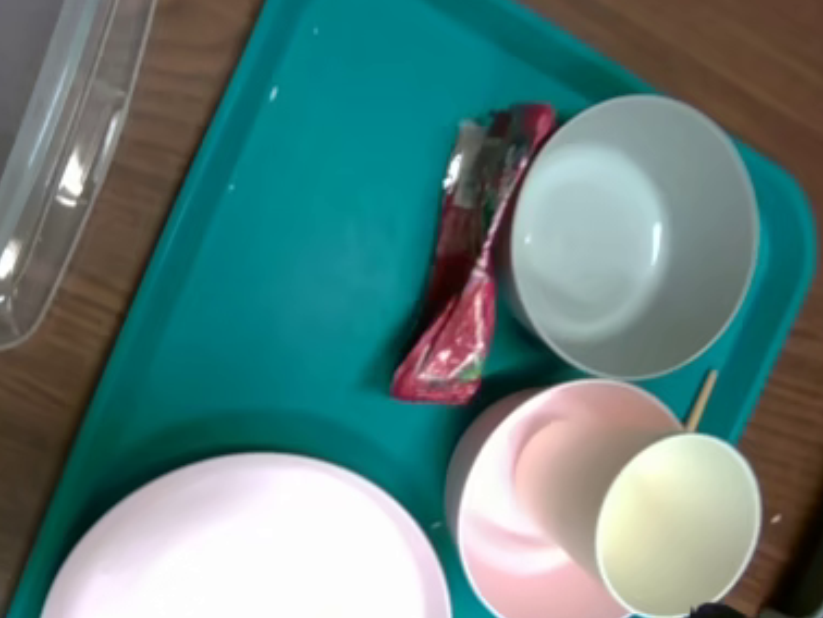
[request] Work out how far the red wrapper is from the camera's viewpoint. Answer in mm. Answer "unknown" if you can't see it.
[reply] 307
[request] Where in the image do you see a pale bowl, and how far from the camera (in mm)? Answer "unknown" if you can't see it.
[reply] (630, 233), 348 mm
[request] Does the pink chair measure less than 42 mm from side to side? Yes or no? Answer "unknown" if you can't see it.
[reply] unknown
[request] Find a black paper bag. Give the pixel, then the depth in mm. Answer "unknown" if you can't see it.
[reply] unknown
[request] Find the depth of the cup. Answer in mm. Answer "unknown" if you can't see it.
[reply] 278
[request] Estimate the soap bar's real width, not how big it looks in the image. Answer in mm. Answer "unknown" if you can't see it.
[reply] unknown
